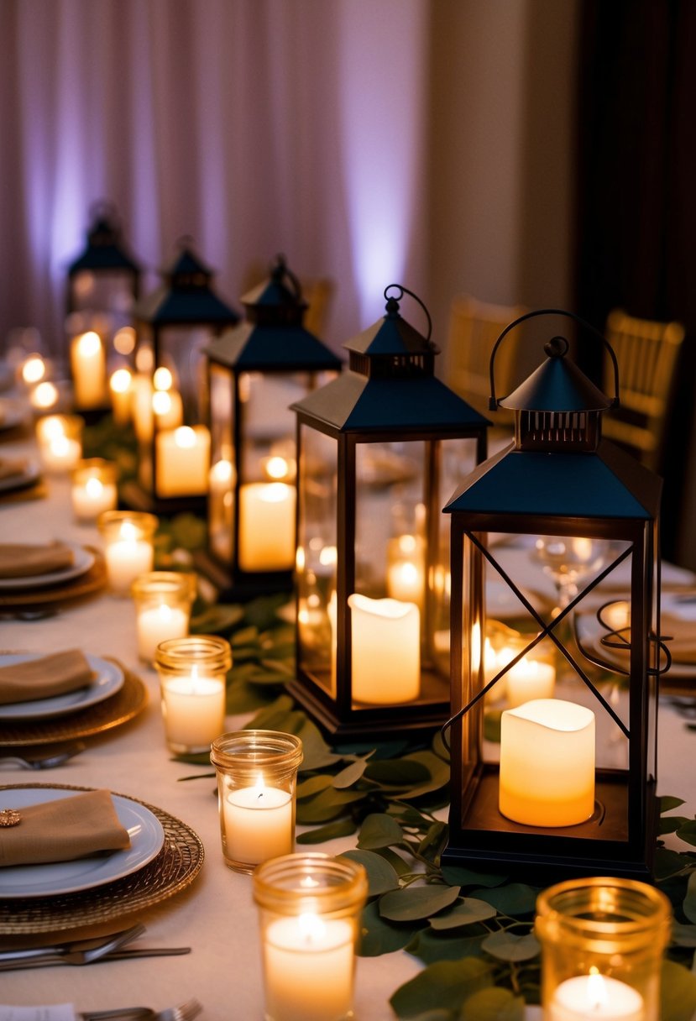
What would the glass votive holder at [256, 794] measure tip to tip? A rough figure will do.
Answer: 10cm
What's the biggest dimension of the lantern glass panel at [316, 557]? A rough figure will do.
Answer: 23cm
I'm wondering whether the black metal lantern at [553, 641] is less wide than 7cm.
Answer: No
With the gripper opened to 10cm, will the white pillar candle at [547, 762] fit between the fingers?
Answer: Yes
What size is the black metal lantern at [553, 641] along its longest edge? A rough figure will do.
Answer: 40cm
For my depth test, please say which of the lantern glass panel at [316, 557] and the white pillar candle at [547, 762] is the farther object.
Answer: The lantern glass panel
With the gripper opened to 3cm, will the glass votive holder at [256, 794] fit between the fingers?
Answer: No
